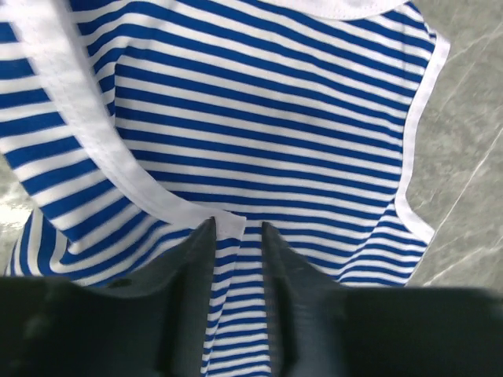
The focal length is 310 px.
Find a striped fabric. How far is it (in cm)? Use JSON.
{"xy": [247, 113], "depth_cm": 17.2}
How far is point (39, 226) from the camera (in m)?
0.144
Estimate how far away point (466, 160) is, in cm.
25.6
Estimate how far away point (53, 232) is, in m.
0.147
